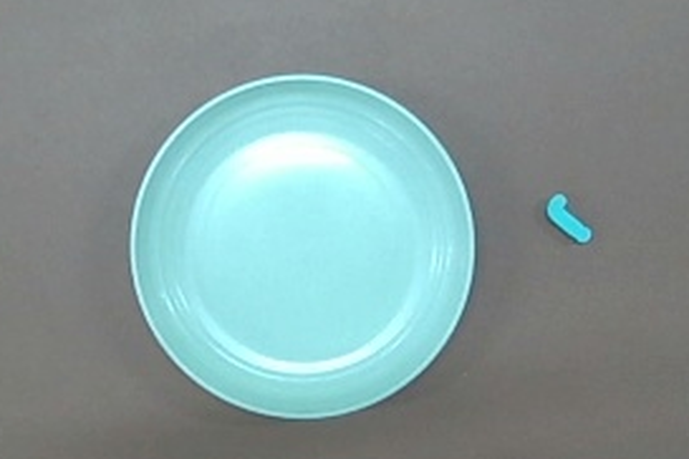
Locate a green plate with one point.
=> <304, 248>
